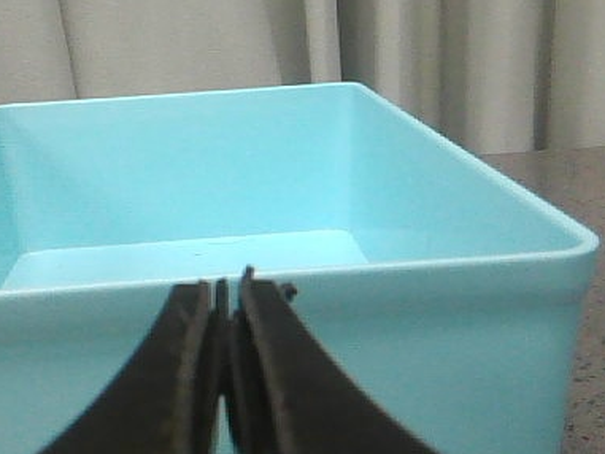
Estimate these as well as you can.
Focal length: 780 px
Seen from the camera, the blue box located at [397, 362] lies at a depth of 21.6 cm.
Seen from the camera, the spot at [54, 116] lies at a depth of 47.9 cm.
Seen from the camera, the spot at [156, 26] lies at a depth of 65.3 cm.
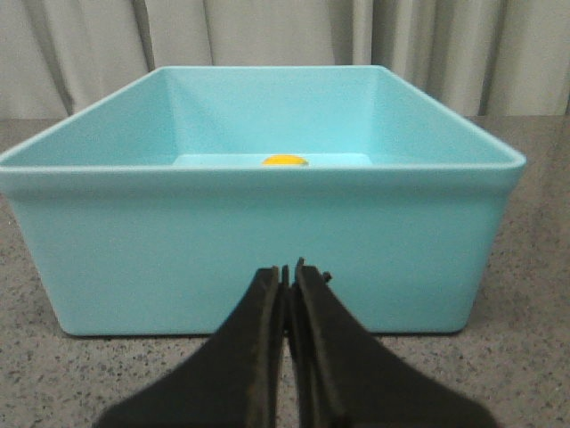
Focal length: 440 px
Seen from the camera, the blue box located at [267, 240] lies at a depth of 20.3 cm.
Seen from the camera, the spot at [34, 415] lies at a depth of 19.3 cm.
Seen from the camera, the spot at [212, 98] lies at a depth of 47.8 cm.
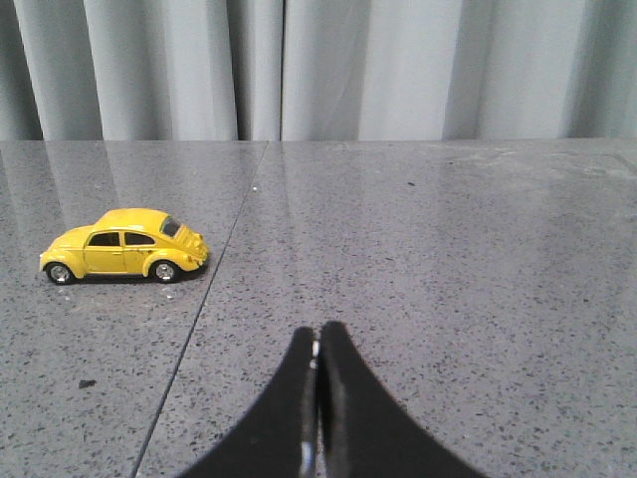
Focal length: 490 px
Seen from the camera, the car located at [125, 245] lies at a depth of 31.9 cm.
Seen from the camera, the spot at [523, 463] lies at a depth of 19.7 cm.
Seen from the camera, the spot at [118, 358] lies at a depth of 25.8 cm.
